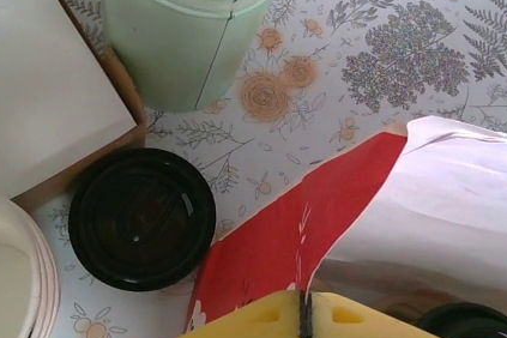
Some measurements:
### What gripper opening do I need for the round black lid at <142, 215>? [metres]
Around 0.090 m across.

### What's the straight distance from the pale mint cup at <181, 36> over to the round black lid at <142, 215>? [metres]
Looks like 0.125 m.

